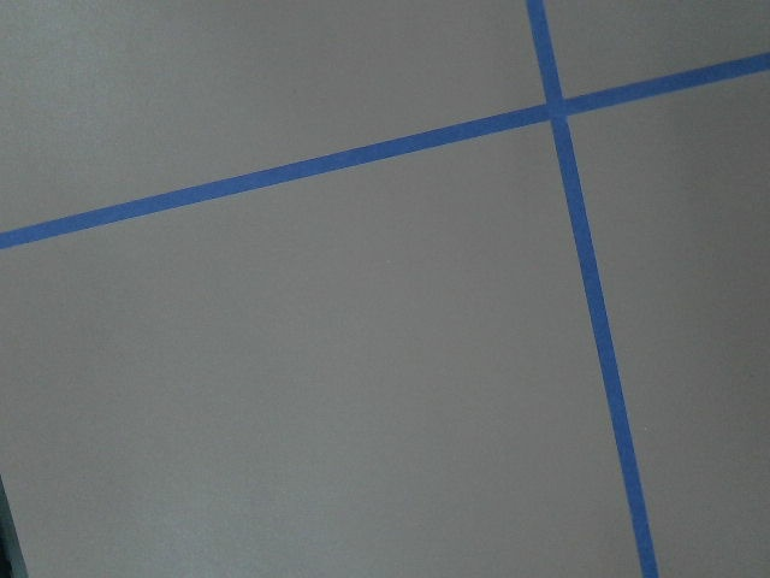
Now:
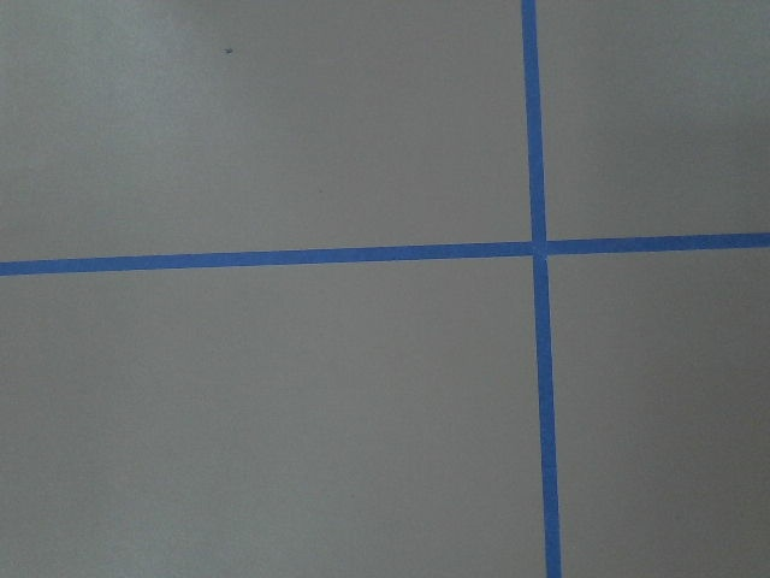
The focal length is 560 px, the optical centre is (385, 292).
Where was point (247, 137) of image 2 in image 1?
[196, 45]
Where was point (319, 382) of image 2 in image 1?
[337, 308]
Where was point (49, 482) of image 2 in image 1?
[66, 474]
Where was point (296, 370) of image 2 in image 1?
[309, 300]
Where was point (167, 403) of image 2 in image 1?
[175, 365]
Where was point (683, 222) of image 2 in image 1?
[713, 48]
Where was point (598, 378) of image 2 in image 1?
[644, 244]
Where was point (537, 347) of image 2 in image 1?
[571, 222]
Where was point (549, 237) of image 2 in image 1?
[565, 95]
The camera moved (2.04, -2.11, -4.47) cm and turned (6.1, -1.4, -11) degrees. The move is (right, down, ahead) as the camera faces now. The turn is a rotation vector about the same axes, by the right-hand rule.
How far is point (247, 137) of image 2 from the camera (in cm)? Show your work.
Same point in image 1: (196, 45)
Lens distortion: small
With the camera's turn undone = (196, 45) rotated by (-6.1, 1.4, 11) degrees = (261, 86)
Shift in y = 86 - 137 = -51 px
Pixels from centre = 86 - 292 = -206 px
Depth = (focal length * move down - pixels from centre * move ahead) / shift = (560 * (-2.11) - (-206) * (-4.47)) / (-51) = (-1181.6 - 920.82) / (-51) = -2102.42 / (-51) = 41.2 cm
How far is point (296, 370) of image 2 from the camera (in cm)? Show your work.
Same point in image 1: (309, 300)
Lens distortion: small
With the camera's turn undone = (309, 300) rotated by (-6.1, 1.4, 11) degrees = (317, 346)
Shift in y = 346 - 370 = -24 px
Pixels from centre = 346 - 292 = 54 px
Depth = (focal length * move down - pixels from centre * move ahead) / shift = (560 * (-2.11) - 54 * (-4.47)) / (-24) = (-1181.6 - (-241.38)) / (-24) = -940.22 / (-24) = 39.2 cm
